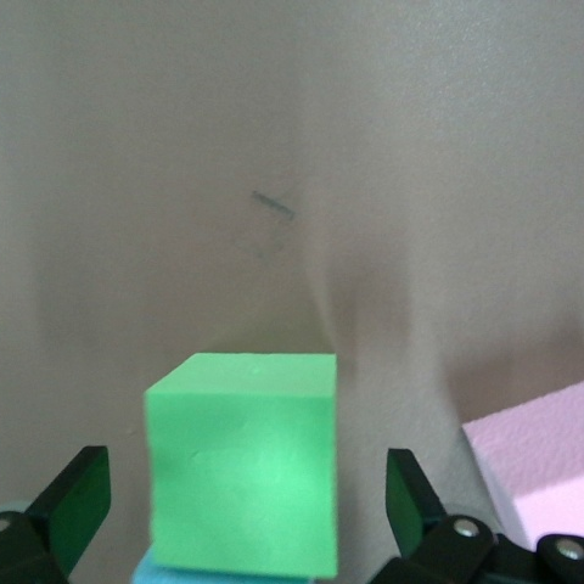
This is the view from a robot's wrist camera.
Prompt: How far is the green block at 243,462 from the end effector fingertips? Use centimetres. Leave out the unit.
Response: 1.9

